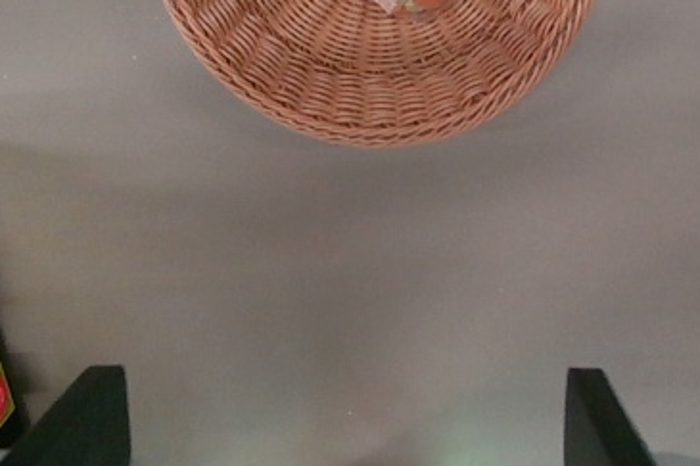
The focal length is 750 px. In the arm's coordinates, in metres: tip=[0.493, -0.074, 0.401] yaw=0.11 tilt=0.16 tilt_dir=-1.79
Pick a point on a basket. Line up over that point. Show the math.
Basket: at (233, 14)
Where the gripper would land: (415, 43)
Gap right in the image ≈ -0.127 m
Gap up in the image ≈ 0.023 m
Image right, in the arm's axes = (cos(yaw), sin(yaw)) = (cos(0.11), sin(0.11)) = (0.994, 0.110)
Image up, in the arm's axes = (-sin(yaw), cos(yaw)) = (-0.110, 0.994)
Move = gap right · image right + gap up · image up = -0.127 · (0.994, 0.110) + 0.023 · (-0.110, 0.994) = (-0.129, 0.009) m
Target = tip + move = (0.493, -0.074) + (-0.129, 0.009) = (0.364, -0.065) m
Length of the move = √((-0.129)² + 0.009²) = 0.129 m
Lined up already (within 0.02 m)? 0.129 ≥ 0.02, so no
